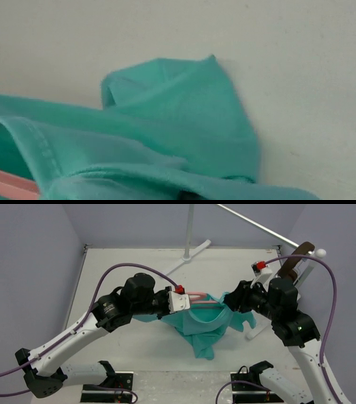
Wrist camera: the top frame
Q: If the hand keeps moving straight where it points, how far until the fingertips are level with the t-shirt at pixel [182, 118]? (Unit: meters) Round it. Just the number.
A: 0.24
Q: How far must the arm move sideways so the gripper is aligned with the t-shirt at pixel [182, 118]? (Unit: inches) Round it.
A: 2 to the right
